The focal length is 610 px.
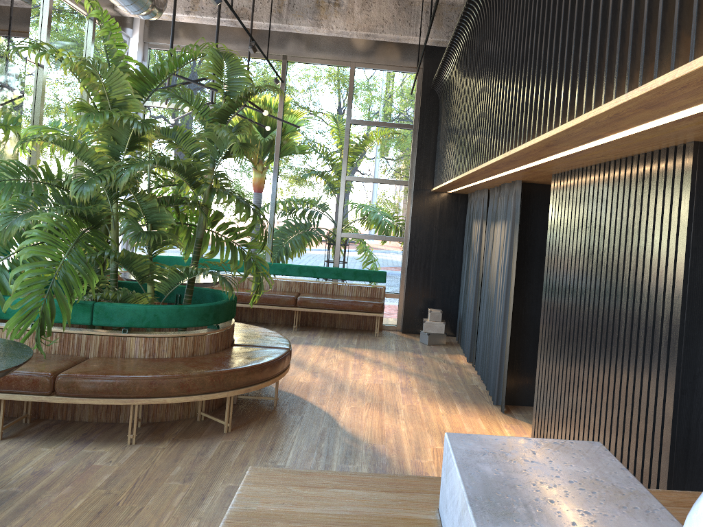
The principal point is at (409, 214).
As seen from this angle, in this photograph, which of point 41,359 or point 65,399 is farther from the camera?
point 41,359

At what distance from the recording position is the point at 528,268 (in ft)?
18.2

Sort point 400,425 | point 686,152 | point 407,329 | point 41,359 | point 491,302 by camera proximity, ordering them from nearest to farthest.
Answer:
point 686,152 < point 41,359 < point 400,425 < point 491,302 < point 407,329

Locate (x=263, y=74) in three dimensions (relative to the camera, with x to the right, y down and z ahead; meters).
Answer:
(-2.08, -2.00, 8.70)

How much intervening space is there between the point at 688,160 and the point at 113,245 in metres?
4.39

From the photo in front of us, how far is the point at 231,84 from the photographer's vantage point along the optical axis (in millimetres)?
5166

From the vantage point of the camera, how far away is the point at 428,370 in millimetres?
6575

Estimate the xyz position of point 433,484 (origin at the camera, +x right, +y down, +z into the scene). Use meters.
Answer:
(0.05, 0.58, 1.31)

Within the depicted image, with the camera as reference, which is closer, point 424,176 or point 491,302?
point 491,302

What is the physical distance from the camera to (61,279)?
4.16 meters

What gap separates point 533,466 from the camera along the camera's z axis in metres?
1.06

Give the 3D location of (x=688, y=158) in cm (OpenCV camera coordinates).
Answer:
(116, -23, 254)

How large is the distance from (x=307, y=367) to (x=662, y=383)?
4.34 m

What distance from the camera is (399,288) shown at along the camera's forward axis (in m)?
8.79

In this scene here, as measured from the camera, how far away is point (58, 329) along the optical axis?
4308mm

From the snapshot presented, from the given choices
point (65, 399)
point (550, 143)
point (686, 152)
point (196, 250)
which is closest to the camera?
point (686, 152)

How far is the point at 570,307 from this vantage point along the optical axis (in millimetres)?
3883

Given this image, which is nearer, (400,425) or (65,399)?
(65,399)

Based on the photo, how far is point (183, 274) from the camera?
16.0 ft

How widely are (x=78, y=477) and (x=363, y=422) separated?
200 cm

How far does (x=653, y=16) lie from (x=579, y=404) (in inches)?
96.9

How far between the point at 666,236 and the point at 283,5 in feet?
21.3

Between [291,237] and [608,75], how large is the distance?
23.1 feet
